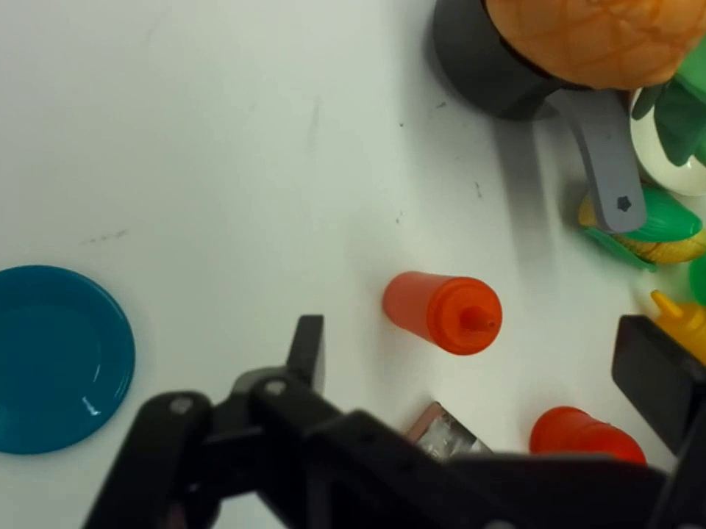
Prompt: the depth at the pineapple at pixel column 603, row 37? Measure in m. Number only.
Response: 0.214

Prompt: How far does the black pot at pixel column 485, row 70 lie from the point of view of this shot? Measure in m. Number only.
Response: 0.295

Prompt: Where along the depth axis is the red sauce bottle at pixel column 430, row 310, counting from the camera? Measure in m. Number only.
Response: 0.246

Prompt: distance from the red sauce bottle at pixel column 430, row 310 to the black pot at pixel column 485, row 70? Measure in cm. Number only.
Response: 14.2

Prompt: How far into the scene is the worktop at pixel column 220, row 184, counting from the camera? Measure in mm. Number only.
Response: 309

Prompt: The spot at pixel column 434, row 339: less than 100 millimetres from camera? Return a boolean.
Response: false

